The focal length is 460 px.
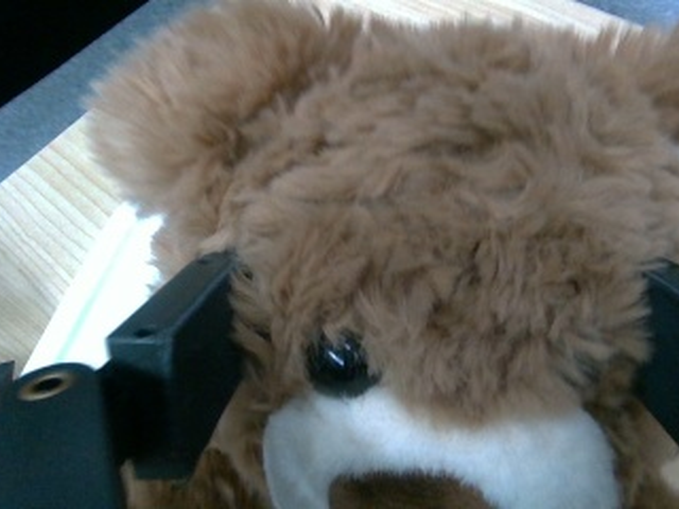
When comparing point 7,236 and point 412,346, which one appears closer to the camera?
point 412,346

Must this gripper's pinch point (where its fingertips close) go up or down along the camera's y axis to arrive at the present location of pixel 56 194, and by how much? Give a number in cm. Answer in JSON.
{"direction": "up", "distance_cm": 5.1}

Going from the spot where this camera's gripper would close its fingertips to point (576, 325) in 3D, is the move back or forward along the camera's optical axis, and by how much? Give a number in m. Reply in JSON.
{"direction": "back", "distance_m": 0.033}

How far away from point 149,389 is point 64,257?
0.308m

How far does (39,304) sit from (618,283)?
34.8cm

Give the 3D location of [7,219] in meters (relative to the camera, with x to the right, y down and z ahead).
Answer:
(-0.240, -0.026, 0.357)

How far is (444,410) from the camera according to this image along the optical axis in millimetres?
78

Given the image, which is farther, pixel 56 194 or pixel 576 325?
pixel 56 194

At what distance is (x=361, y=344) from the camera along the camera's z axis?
0.082 meters

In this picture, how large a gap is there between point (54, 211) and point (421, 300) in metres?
0.352

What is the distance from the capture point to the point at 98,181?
35.6 centimetres

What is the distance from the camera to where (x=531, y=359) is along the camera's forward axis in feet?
0.255

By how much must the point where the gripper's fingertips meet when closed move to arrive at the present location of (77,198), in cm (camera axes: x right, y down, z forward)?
(-20.9, -4.7, 24.2)

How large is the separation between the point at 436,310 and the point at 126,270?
27.6 centimetres

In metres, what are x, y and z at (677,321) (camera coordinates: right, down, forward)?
(0.056, 0.011, 0.071)

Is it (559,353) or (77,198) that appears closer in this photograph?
(559,353)

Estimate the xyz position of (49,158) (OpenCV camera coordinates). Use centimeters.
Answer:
(-22.2, -7.4, 37.5)

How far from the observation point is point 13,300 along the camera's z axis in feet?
1.073

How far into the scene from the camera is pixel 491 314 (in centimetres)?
7.8

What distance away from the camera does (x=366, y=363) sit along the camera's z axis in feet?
0.268

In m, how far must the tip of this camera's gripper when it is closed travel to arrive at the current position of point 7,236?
0.350

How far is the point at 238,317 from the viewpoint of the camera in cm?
8.9

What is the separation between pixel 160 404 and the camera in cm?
7.1
